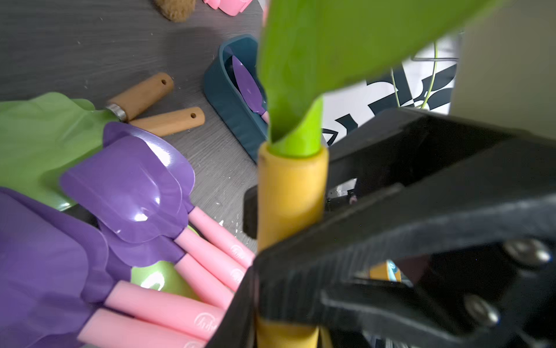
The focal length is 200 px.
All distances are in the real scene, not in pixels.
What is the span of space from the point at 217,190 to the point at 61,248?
15.7cm

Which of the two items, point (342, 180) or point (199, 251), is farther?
point (199, 251)

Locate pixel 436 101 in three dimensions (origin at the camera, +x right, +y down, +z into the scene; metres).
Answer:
(0.487, -0.207, 0.578)

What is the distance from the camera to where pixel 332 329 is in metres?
0.062

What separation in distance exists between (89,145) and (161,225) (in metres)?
0.089

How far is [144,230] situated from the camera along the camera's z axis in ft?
0.617

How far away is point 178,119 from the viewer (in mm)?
227

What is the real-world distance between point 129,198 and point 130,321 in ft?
0.297

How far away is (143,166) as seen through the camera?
193 mm

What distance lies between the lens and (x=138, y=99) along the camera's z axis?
206 mm

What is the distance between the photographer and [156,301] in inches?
6.44

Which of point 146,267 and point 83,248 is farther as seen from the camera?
point 146,267

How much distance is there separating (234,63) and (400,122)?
0.355 m

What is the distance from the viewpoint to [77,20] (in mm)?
199

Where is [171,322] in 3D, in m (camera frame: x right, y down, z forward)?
(-0.085, 0.110, 0.162)

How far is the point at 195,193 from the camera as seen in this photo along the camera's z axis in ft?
0.838

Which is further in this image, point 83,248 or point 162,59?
point 162,59
